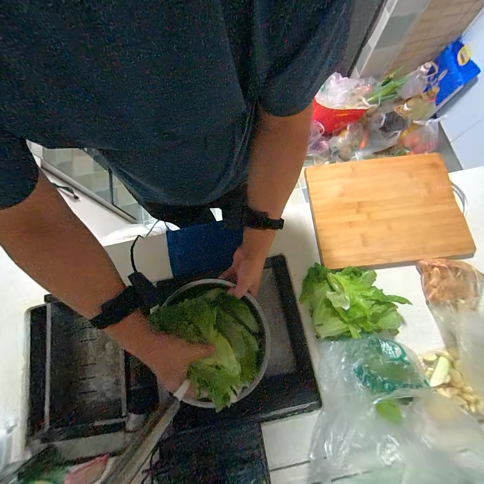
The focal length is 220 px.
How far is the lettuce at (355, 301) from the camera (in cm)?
51.7
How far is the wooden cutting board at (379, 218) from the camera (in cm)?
59.2
